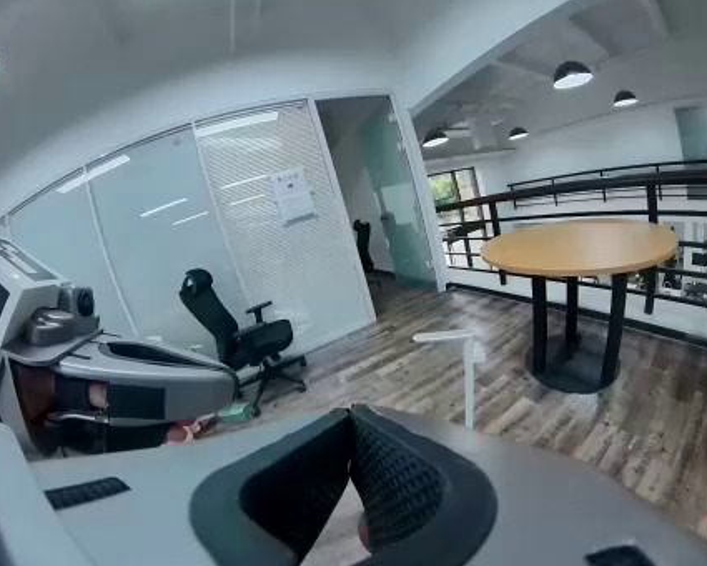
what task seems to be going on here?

No clear task, gripper looks idle

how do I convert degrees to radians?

Multiply the degrees by pi and divide by 180.

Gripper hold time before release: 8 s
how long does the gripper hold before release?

8 seconds

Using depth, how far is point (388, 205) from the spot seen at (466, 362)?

Looks like 9.8 feet.

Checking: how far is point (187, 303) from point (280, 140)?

They're about 5.4 feet apart.

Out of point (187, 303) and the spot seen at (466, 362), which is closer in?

The spot seen at (466, 362) is closer.

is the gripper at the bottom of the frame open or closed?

The two dark textured fingers meet at their tips, so it looks closed.

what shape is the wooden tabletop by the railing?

The tabletop is round.

